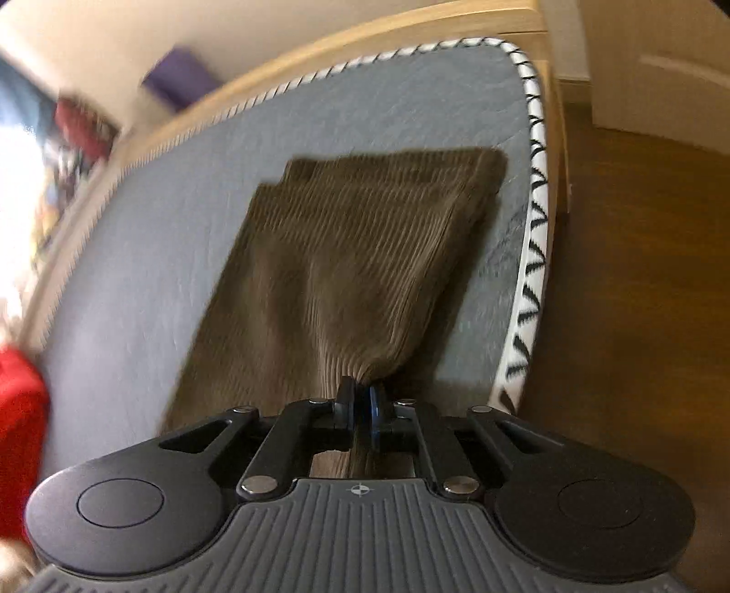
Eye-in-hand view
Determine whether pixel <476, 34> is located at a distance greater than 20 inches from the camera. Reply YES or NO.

NO.

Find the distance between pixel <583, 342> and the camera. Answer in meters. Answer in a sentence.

Pixel <583, 342> lies at roughly 0.520 meters from the camera.

